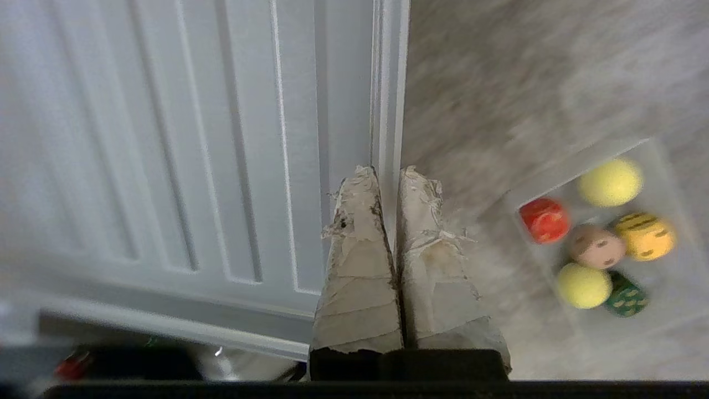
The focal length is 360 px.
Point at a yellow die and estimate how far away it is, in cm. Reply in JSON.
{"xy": [646, 231], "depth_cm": 46.2}
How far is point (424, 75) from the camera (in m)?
0.473
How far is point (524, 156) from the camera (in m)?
0.493
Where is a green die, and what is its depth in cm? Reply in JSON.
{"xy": [626, 302], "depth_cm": 49.7}
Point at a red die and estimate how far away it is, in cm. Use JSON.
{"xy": [545, 216], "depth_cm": 46.6}
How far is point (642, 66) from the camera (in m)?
0.449
